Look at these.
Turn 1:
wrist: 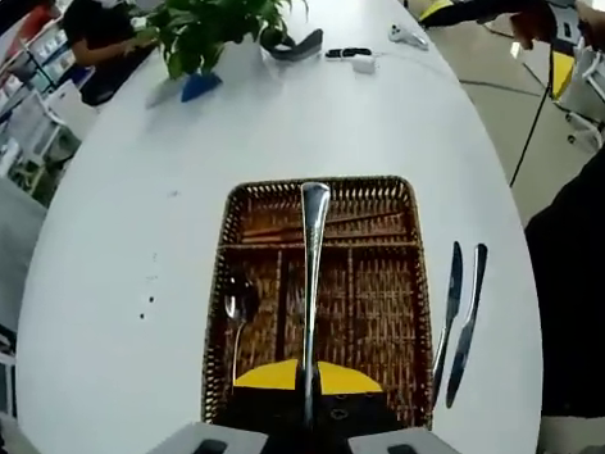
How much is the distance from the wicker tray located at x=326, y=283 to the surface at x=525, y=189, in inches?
My estimate is 57.6 inches.

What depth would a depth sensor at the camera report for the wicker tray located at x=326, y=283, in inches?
Roughly 13.3 inches.

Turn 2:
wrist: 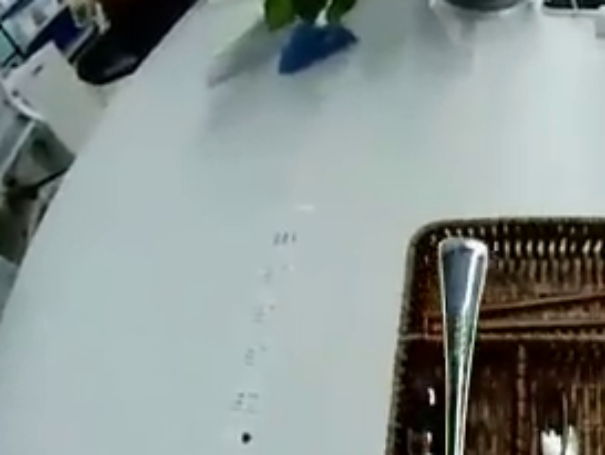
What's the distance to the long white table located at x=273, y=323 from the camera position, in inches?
It's about 16.7 inches away.

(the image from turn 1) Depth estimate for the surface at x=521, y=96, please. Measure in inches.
About 54.9 inches from the camera.

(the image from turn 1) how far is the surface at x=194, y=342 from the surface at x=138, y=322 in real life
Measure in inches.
roughly 4.7 inches

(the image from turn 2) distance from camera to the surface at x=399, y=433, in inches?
The camera is 10.9 inches from the surface at x=399, y=433.

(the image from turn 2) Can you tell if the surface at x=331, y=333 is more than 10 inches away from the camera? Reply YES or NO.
YES

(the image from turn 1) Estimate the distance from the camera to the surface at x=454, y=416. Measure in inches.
Its depth is about 9.3 inches.

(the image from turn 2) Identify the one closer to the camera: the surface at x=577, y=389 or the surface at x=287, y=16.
The surface at x=577, y=389 is closest.

